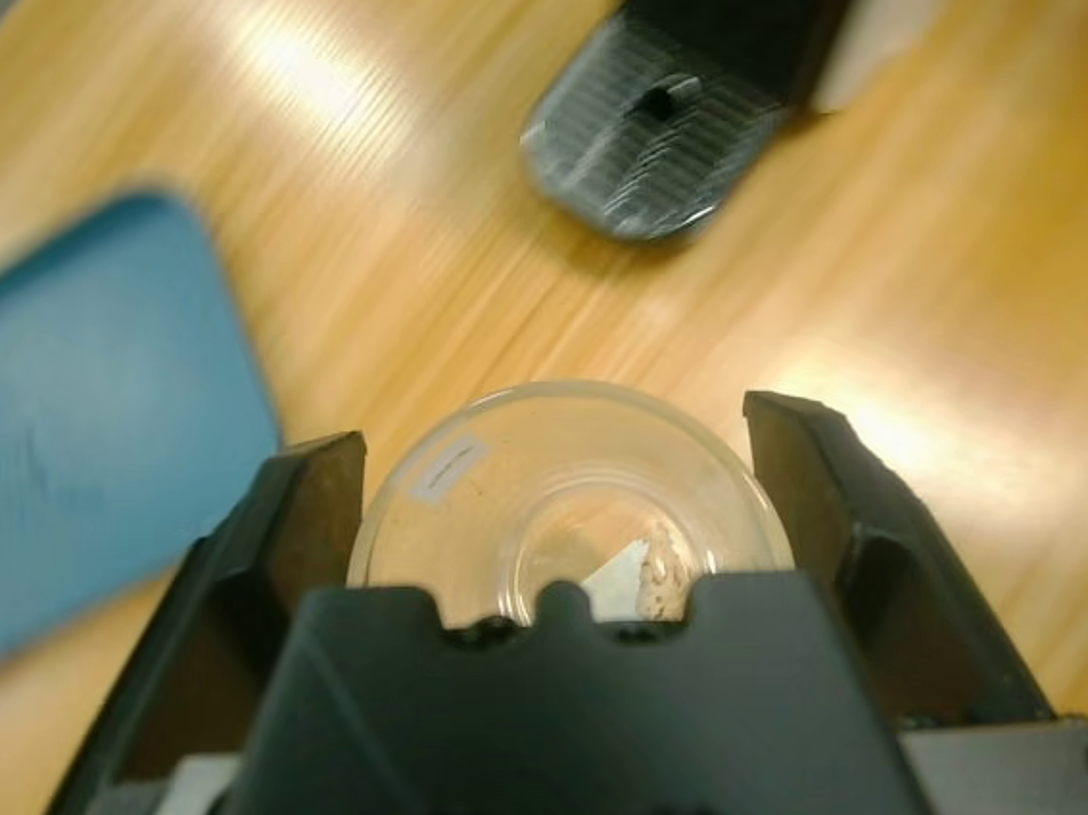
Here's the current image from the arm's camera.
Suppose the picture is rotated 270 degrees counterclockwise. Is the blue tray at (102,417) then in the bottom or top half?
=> Top.
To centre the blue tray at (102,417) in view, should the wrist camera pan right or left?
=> Left.
